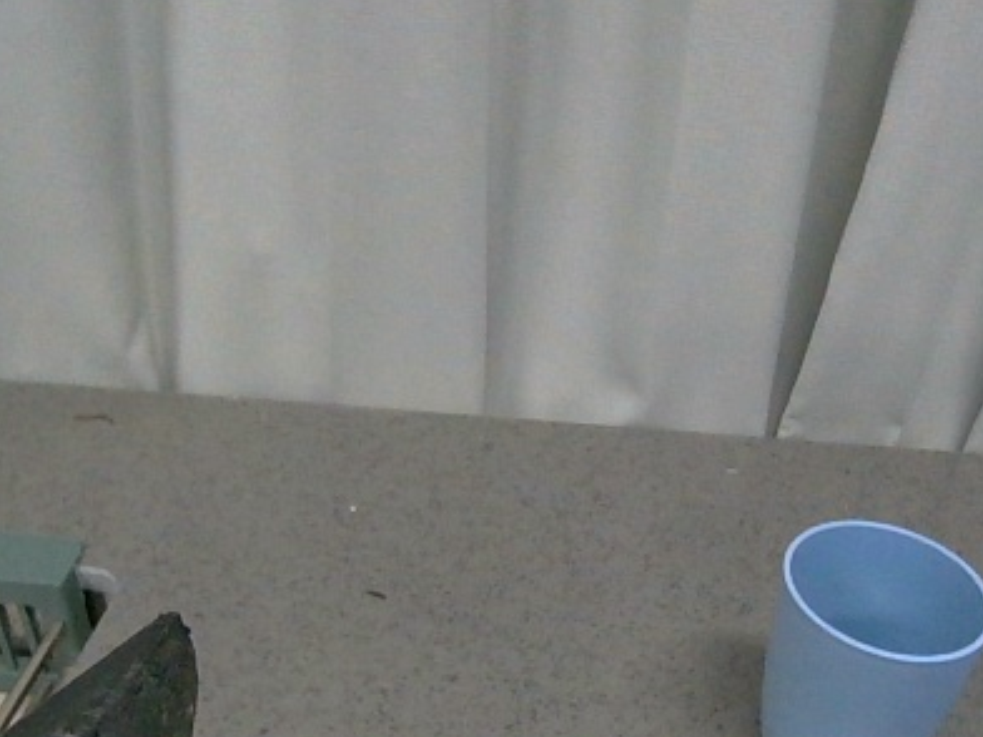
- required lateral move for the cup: right
